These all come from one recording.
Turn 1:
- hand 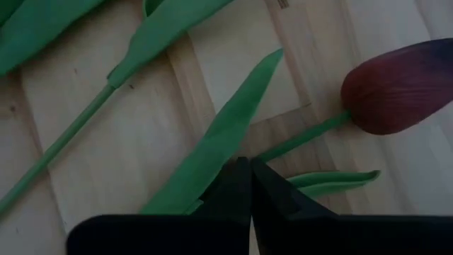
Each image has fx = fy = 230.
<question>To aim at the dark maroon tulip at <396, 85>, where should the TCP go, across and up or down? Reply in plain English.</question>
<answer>The alignment correction needed for the dark maroon tulip at <396, 85> in the tool frame is 5.0 cm to the right and 4.1 cm up.</answer>
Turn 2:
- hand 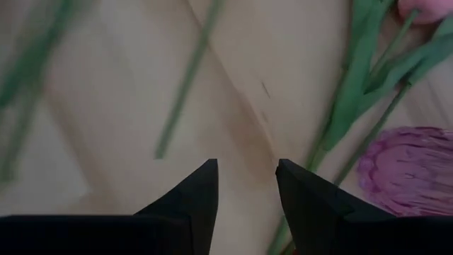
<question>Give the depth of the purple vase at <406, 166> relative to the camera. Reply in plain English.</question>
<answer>The depth at the purple vase at <406, 166> is 16.4 cm.</answer>
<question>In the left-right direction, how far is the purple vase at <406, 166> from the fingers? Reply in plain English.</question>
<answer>The lateral move that lines the hand up with the purple vase at <406, 166> is 11.7 cm to the right.</answer>
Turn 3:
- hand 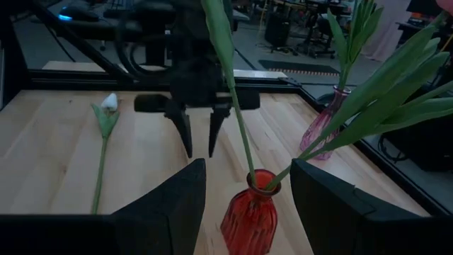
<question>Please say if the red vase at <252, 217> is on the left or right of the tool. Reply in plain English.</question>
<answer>For alignment with the red vase at <252, 217>, the direction of travel is right.</answer>
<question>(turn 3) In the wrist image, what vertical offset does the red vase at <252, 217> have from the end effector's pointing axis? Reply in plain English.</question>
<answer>Relative to where the jaws point in the wrist view, the red vase at <252, 217> is 11.2 cm down.</answer>
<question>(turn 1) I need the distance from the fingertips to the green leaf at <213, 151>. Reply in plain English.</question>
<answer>Distance from the fingertips to the green leaf at <213, 151>: 2.0 cm.</answer>
